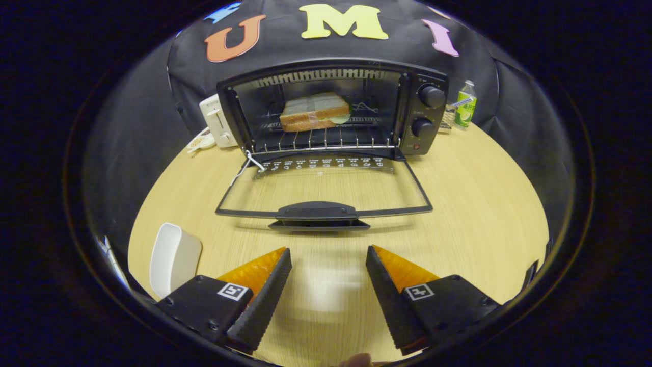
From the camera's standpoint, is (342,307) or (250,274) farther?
(342,307)

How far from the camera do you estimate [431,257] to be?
0.150 meters

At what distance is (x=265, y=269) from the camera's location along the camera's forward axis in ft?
0.325

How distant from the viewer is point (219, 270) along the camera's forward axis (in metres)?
0.139

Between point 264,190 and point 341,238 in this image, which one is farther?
point 264,190

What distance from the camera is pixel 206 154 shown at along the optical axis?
1.169 ft

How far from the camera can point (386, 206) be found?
0.698ft

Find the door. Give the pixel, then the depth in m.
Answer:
(323,191), 0.240 m

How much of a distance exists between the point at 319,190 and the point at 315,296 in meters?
0.167

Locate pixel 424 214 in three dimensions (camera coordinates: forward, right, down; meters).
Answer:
(0.200, 0.131, 0.045)

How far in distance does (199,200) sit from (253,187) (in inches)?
4.83

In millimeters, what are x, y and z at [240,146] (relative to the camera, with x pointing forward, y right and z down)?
(246, -157, -80)

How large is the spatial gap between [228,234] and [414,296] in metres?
0.222

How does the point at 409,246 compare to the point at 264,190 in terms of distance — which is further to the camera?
the point at 264,190

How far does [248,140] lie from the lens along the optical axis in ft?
0.804

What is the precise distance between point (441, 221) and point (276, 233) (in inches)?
8.83

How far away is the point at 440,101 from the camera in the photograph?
0.162 m

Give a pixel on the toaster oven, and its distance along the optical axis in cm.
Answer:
[333,109], 21.4 cm

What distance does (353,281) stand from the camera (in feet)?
0.460
